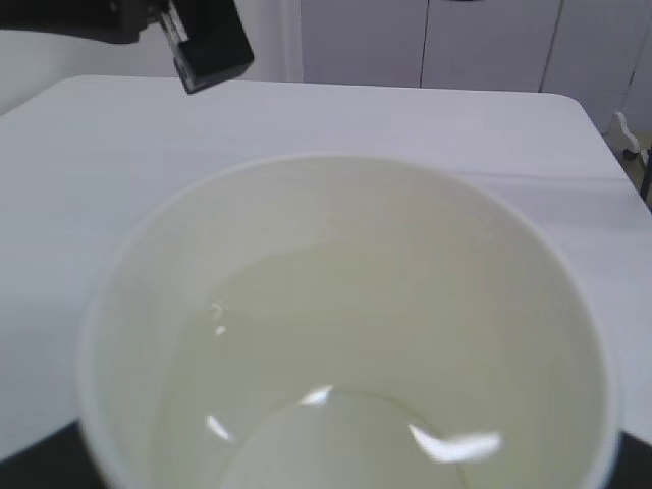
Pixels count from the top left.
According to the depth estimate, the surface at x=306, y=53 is 1.70 m from the camera.
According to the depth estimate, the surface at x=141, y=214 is 0.39 m from the camera.
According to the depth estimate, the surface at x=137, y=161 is 0.46 m from the camera.
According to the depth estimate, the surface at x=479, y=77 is 1.72 m from the camera.
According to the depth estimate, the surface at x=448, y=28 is 1.63 m from the camera.
